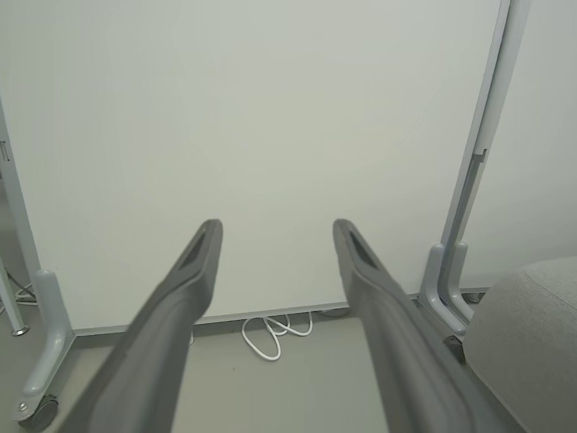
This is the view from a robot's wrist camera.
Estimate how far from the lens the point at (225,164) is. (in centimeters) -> 60.0 centimeters
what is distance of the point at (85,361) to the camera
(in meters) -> 0.690 meters
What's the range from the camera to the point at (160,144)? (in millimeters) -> 559 millimeters
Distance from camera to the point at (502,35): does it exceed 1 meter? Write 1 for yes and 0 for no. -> 0
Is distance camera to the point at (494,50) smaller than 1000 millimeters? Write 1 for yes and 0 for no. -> 1
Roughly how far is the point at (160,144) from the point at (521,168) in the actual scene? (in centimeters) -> 89.9 centimeters
